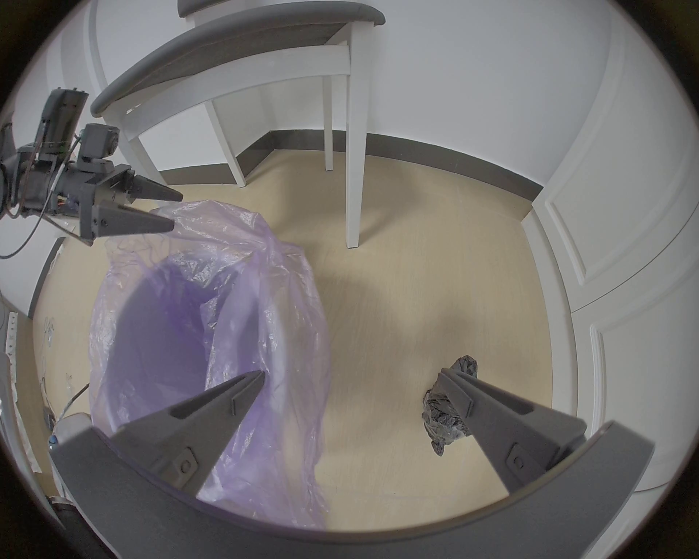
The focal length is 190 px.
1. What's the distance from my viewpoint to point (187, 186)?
about 63.4 centimeters
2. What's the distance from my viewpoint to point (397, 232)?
about 48.4 centimeters
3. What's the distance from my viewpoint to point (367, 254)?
about 45.0 centimeters
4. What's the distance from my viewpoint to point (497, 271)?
about 42.9 centimeters
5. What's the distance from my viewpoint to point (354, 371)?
about 32.8 centimeters
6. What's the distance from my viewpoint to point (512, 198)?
about 60.2 centimeters
